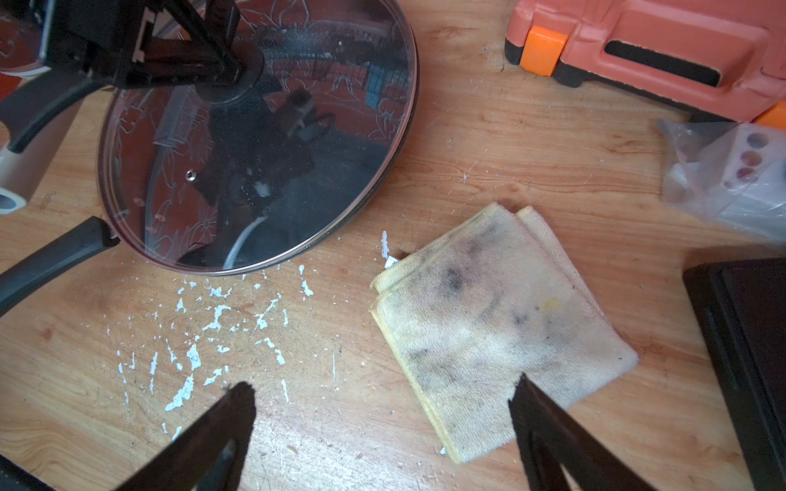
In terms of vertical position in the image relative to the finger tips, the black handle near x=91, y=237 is further up.
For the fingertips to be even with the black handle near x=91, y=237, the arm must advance 0.19 meters.
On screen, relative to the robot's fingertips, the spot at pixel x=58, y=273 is higher.
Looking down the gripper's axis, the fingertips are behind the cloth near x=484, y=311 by 0.12 meters.
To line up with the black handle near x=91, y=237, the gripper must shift left.
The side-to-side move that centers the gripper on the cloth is 0.08 meters to the right.
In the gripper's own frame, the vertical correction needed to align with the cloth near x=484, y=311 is 0.07 meters down.
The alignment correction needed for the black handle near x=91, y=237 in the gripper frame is 0.30 meters to the left and 0.04 meters down.
